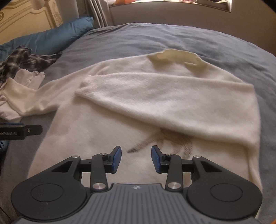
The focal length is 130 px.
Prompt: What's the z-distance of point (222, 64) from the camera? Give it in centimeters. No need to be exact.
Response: 32 cm

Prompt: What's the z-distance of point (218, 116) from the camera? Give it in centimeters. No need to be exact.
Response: 22 cm

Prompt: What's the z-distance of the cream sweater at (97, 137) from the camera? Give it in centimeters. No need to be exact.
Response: 23 cm

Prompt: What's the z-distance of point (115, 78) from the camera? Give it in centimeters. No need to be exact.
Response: 32 cm

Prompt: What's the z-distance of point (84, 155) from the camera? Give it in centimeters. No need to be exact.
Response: 22 cm

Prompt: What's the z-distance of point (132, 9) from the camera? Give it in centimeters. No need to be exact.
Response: 112 cm

